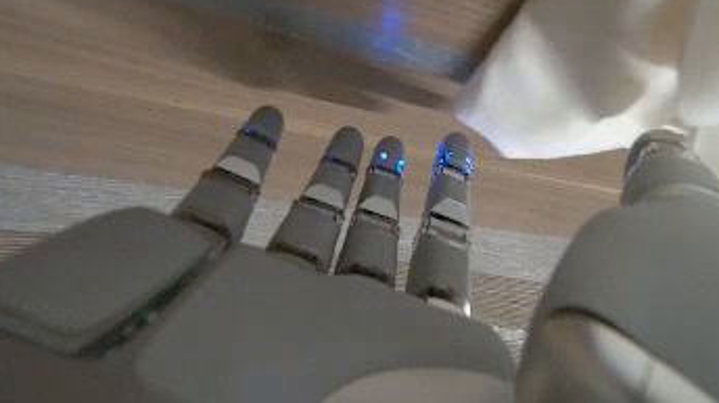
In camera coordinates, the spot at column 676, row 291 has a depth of 4.7 cm.
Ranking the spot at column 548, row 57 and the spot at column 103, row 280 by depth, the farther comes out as the spot at column 548, row 57.
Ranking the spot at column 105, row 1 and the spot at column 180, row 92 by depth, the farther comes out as the spot at column 180, row 92.
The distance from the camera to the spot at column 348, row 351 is 6.6 cm.
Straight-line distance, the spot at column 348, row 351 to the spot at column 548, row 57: 10.4 cm.
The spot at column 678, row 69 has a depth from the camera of 11.1 cm.
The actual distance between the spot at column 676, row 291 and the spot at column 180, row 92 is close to 22.2 cm.
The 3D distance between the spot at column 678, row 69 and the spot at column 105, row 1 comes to 17.7 cm.
